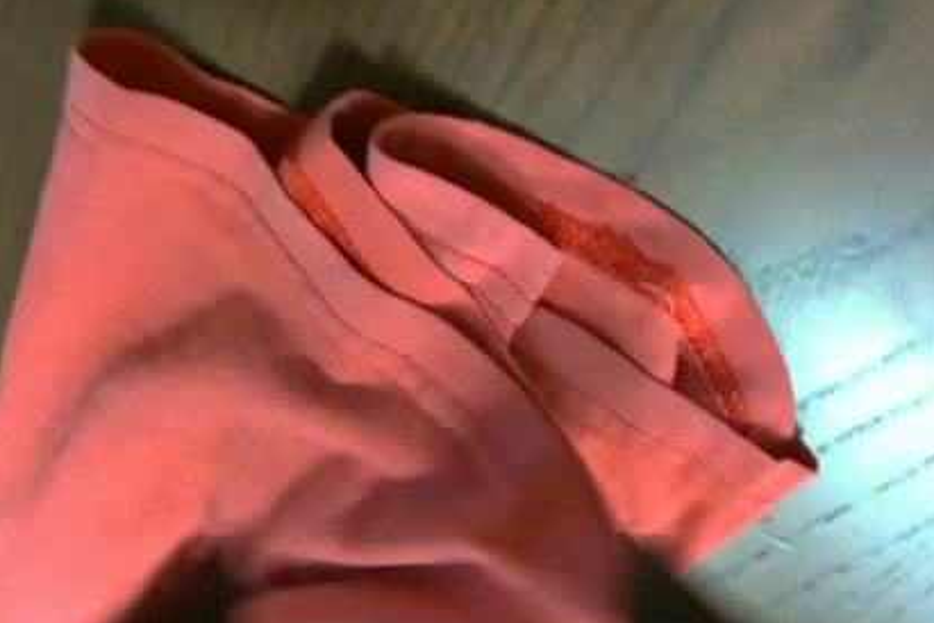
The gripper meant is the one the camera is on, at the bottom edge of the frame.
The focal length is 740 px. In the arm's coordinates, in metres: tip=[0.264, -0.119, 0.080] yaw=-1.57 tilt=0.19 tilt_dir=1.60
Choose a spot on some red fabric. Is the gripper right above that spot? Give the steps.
Red fabric: pixel (392, 364)
Going straight down, the gripper lands at: (493, 347)
Gap right in the picture ≈ -0.022 m
Gap up in the picture ≈ -0.005 m
Picture right, in the arm's axes = (cos(yaw), sin(yaw)) = (cos(-1.57), sin(-1.57)) = (0.001, -1.000)
Picture up, in the arm's axes = (-sin(yaw), cos(yaw)) = (1.000, 0.001)
Move = gap right · picture right + gap up · picture up = -0.022 · (0.001, -1.000) + (-0.005) · (1.000, 0.001) = (-0.005, 0.022) m
Goal = tip + move = (0.264, -0.119) + (-0.005, 0.022) = (0.259, -0.097) m
Distance to move = √((-0.005)² + 0.022²) = 0.023 m
Lined up (within 0.02 m)? 0.023 ≥ 0.02, so no
